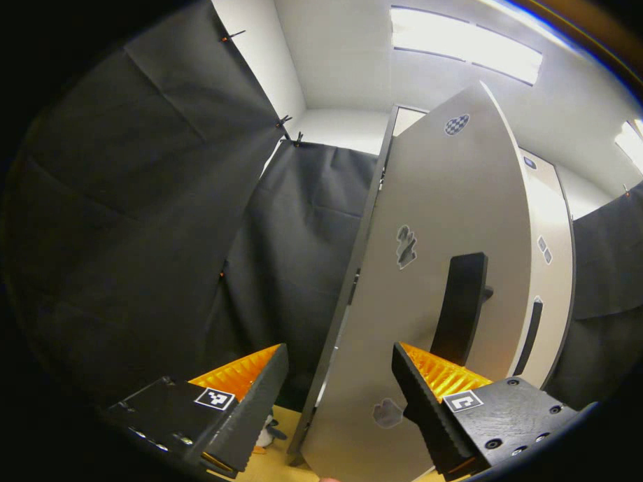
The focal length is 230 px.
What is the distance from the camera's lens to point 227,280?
857 millimetres

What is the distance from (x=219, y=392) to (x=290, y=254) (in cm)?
84.5

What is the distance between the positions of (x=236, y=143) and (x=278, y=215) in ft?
1.341

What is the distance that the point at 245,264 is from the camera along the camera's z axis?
88.3 cm

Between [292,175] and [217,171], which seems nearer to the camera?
[217,171]

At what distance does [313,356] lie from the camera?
753 mm

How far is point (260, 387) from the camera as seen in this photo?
0.279 feet

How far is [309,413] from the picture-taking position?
261 mm

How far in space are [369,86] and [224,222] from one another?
2000 millimetres

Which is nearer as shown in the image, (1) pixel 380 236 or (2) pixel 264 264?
(1) pixel 380 236

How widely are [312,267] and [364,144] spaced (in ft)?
5.068

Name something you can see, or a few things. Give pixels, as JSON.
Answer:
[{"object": "handle", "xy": [461, 307]}]

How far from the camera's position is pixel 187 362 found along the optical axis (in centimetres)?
65.3

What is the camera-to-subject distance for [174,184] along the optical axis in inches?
22.93

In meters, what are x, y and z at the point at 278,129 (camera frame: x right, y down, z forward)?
(-0.258, -0.693, 1.084)

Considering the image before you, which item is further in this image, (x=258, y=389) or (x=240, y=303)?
(x=240, y=303)

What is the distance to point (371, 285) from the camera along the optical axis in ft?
0.942

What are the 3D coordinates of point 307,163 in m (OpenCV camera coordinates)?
(-0.082, -0.460, 1.109)
